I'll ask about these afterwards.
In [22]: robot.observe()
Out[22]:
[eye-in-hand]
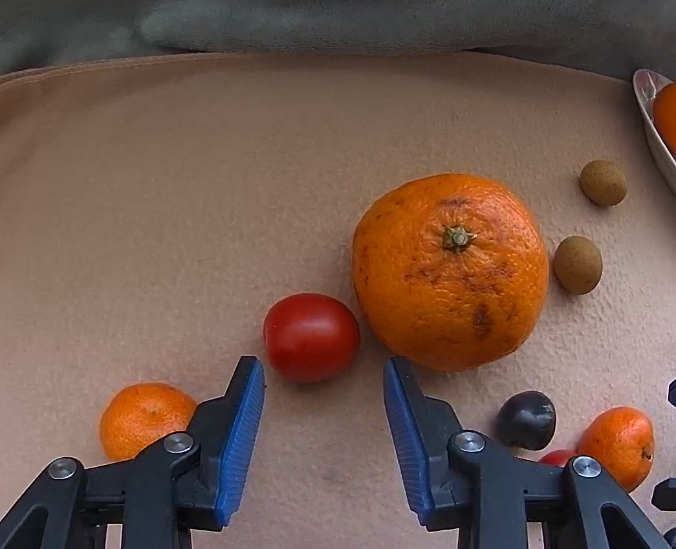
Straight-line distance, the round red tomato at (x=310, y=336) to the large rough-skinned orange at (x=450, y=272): 5 centimetres.
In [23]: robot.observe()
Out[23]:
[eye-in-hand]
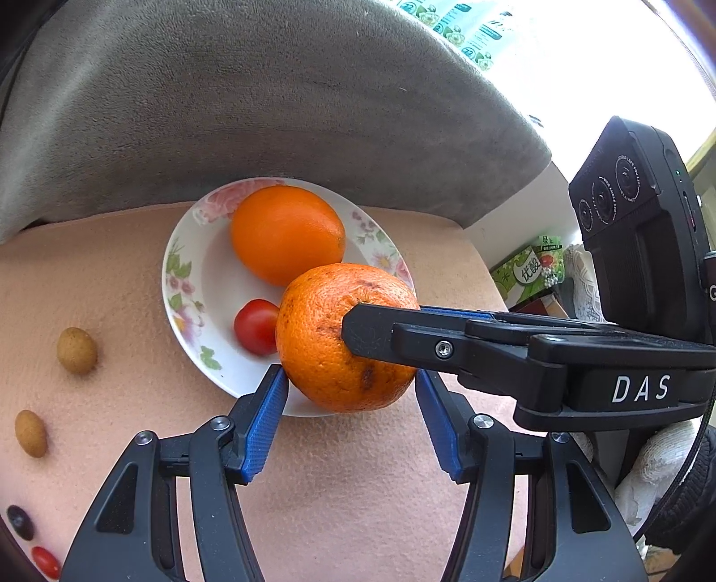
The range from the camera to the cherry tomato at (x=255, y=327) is 14 centimetres.
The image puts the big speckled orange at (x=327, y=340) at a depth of 11 centimetres.
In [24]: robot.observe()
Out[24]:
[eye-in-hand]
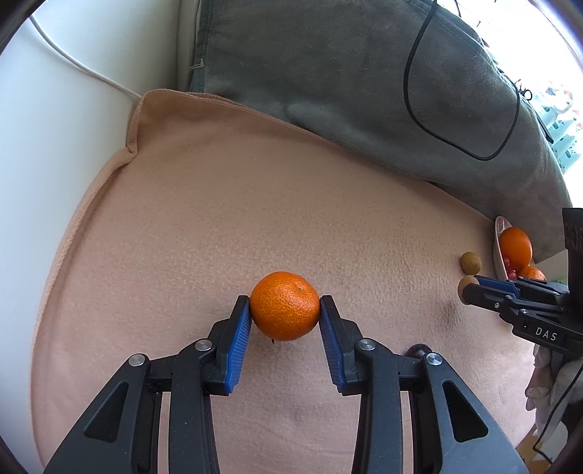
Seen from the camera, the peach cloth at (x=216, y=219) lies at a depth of 16 centimetres.
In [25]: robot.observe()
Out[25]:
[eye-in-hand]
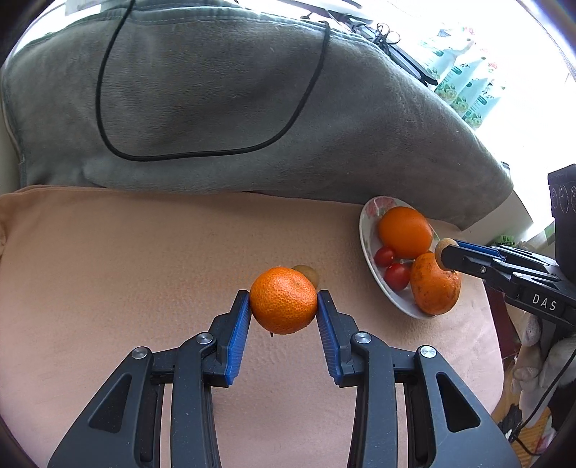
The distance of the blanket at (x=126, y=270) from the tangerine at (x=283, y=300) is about 15 centimetres.
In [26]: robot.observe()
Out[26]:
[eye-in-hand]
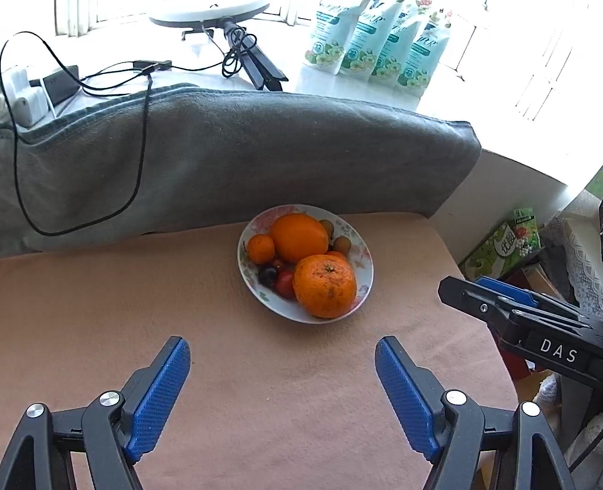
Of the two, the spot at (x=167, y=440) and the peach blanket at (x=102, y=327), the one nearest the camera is the spot at (x=167, y=440).
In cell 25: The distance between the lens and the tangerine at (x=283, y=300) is 10 centimetres.
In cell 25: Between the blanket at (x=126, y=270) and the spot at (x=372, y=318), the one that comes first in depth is the blanket at (x=126, y=270).
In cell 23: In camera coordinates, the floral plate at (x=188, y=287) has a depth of 14 centimetres.
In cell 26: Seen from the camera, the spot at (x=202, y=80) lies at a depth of 29 centimetres.
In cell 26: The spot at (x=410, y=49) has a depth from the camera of 40 centimetres.
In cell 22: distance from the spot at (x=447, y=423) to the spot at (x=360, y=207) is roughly 11 centimetres
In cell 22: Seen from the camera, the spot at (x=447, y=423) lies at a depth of 9 centimetres.
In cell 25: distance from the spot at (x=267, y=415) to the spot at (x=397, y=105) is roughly 28 centimetres
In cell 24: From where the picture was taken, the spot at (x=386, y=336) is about 15 centimetres away.
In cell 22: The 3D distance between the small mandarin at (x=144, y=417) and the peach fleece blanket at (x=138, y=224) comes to 8 centimetres.
